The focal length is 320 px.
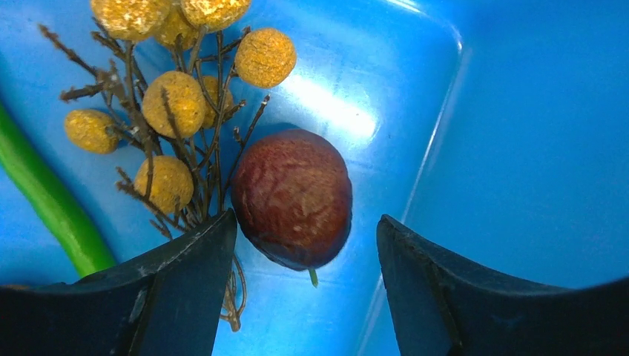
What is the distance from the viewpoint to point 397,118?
17.4 cm

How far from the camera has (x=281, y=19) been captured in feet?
0.491

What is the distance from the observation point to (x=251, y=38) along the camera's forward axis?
4.53 inches

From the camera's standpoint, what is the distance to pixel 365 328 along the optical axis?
0.683 feet

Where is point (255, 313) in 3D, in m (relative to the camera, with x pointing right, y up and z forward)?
(-0.032, -0.079, 0.191)

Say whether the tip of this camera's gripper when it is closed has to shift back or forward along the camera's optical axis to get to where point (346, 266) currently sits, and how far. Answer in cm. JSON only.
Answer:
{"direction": "forward", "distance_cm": 4.5}

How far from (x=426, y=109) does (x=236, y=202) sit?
11.4 centimetres

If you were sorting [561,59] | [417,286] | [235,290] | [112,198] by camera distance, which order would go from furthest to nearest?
[235,290]
[112,198]
[561,59]
[417,286]

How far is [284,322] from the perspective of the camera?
19.7cm

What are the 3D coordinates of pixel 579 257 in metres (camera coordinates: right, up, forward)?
(0.093, -0.026, 0.108)

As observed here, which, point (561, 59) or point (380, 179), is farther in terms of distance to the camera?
point (380, 179)

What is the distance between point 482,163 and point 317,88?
88 mm

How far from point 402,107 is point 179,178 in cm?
11.8

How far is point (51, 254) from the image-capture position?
0.159m

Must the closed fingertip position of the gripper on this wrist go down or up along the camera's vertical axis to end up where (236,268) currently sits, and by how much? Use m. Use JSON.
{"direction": "down", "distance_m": 0.030}

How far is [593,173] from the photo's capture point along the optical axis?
109 millimetres

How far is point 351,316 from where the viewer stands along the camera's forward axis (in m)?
0.206

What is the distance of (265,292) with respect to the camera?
0.189 metres

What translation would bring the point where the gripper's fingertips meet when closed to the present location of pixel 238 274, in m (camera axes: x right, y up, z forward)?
(-0.038, -0.034, 0.033)

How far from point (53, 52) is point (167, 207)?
88mm

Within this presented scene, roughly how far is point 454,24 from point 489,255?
117mm

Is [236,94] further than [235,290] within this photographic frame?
No

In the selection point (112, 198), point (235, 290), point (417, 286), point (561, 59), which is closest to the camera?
point (417, 286)

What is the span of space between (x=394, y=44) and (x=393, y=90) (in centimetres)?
2.3

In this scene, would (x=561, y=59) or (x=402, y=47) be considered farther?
(x=402, y=47)

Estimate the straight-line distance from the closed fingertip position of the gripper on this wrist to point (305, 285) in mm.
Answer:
62

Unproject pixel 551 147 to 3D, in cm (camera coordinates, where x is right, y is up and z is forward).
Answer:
(9.5, 1.3, 12.4)
